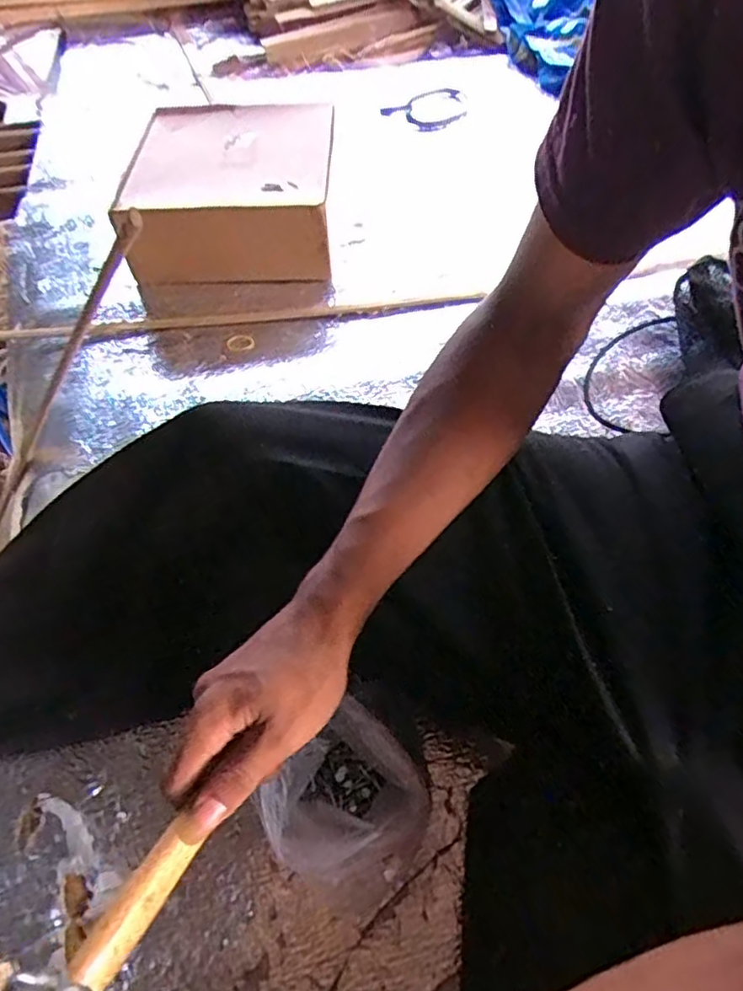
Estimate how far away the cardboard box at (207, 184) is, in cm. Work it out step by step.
Opposite edges: (108, 211), (326, 211)
Real size: about 28.6 cm
Apparent size = 326 - 108 = 218 px
Focal length: about 640 px
Distance from the camera = focal length * real size / apparent size = 640 * 28.6 / 218 = 84.0 cm
